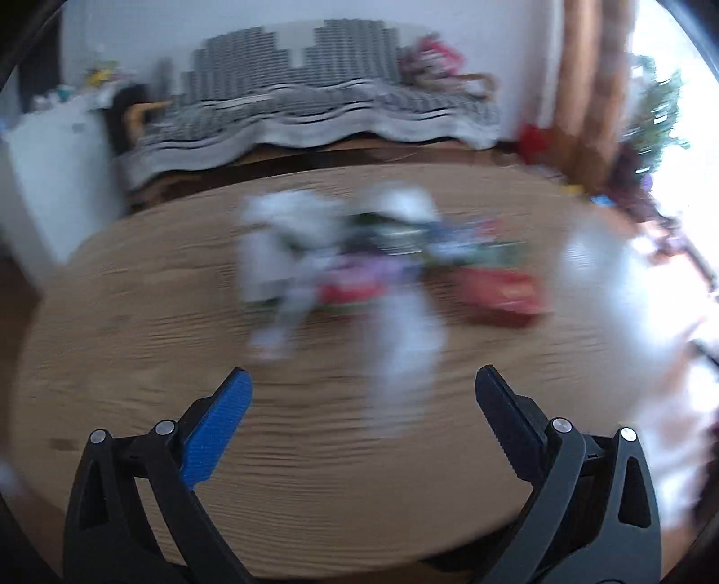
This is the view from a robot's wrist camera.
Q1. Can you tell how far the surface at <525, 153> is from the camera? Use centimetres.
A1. 185.2 centimetres

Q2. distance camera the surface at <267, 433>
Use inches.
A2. 6.9 inches

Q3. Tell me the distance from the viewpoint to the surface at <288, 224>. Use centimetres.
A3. 26.7 centimetres

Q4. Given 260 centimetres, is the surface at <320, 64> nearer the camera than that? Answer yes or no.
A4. yes

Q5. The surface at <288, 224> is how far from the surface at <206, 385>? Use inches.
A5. 6.8 inches

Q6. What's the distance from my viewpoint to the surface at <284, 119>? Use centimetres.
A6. 84.9 centimetres

